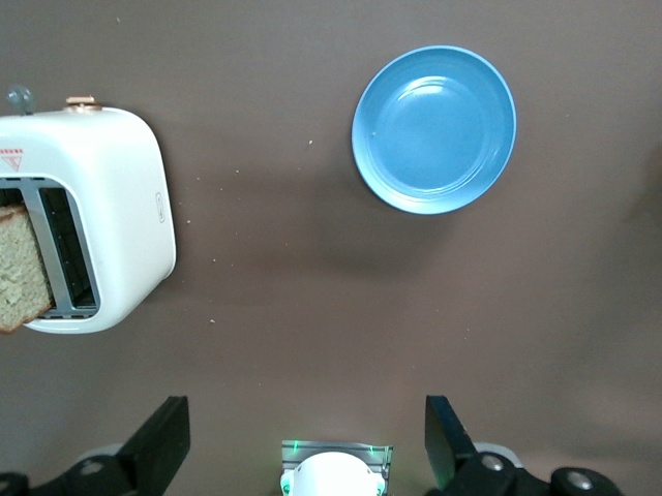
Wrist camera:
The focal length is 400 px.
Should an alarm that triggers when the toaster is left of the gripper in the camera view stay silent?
no

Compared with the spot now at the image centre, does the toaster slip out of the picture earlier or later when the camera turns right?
earlier

